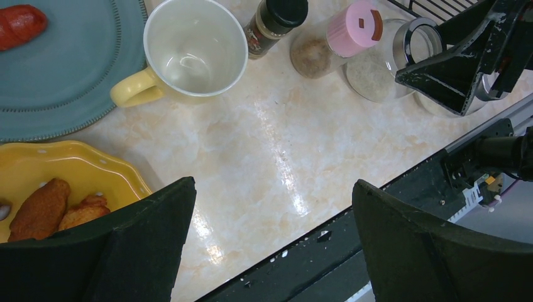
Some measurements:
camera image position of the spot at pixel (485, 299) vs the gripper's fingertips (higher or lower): lower
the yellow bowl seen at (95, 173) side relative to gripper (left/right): left
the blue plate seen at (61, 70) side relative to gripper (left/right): left
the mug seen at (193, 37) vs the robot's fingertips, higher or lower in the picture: higher
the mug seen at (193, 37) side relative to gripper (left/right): left
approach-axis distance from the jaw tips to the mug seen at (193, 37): 176 mm
